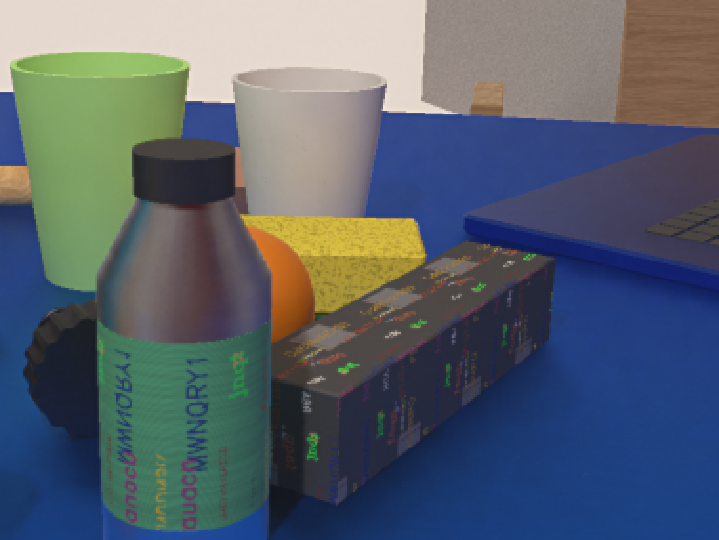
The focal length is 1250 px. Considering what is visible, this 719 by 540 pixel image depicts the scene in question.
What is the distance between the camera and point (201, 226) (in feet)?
1.162

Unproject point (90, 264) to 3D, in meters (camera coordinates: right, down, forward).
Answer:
(-0.132, -0.003, 0.614)

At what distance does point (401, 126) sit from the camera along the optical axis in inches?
41.23

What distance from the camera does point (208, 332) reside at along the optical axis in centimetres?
35.4

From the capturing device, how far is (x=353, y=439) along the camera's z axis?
421 millimetres

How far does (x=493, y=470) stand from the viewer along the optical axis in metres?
0.449

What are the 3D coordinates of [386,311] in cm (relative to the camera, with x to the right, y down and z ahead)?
(1.0, 1.6, 48.6)

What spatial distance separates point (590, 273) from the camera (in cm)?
67.4

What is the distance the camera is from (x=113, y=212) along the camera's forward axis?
60.4cm

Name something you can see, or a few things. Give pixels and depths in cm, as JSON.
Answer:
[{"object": "cup", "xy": [308, 138], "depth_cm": 64.1}]

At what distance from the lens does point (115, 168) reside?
23.45 inches
